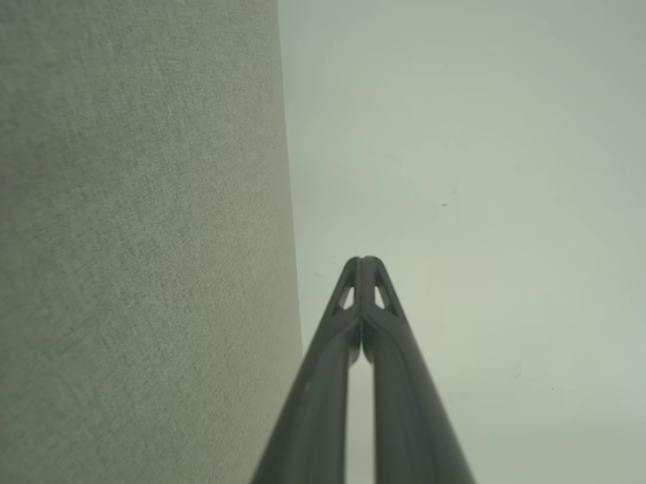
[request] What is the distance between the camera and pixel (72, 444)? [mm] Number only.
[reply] 129
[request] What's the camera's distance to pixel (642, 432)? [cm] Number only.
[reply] 71.5
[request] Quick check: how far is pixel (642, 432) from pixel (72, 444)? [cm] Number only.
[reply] 113.4
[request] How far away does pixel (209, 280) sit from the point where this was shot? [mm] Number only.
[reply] 209
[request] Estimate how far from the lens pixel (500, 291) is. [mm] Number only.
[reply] 605
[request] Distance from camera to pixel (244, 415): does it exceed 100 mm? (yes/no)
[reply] Yes.
